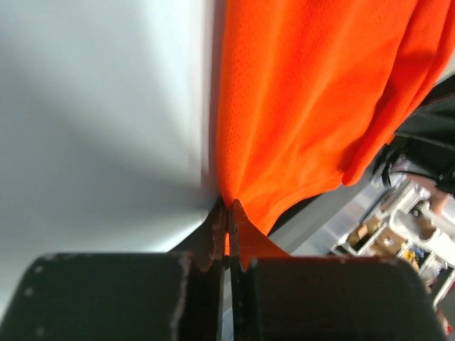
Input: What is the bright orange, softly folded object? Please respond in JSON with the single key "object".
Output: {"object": "cloth"}
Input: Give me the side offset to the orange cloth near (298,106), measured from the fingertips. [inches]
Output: right by 1.2
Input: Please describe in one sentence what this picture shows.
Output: A dark gripper is closed at the lower end of a bright orange piece of fabric beside a smooth, pale grey surface, with blurred clutter at the right.
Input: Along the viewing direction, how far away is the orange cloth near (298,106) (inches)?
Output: 4.7
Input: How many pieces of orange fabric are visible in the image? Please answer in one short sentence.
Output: There is one piece of orange fabric.
